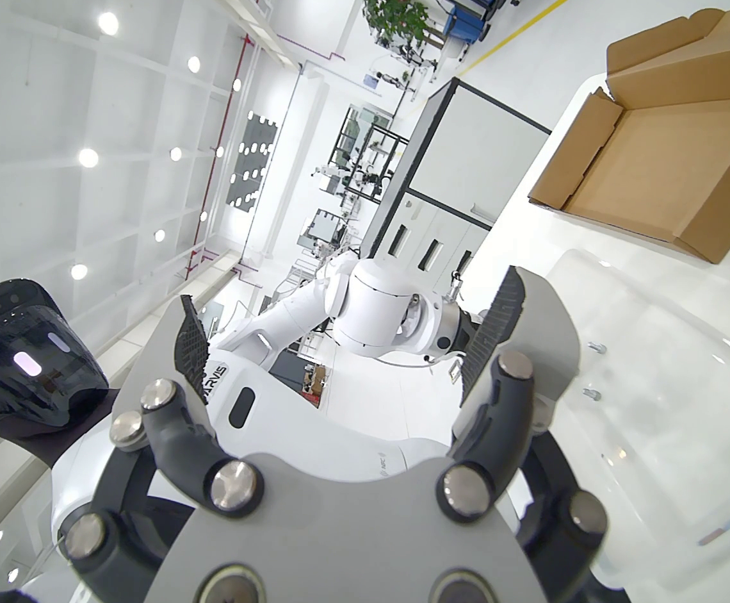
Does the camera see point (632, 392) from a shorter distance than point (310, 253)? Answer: yes
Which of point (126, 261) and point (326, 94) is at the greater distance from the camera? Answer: point (326, 94)
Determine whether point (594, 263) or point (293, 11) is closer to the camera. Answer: point (594, 263)
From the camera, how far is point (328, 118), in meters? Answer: 5.32
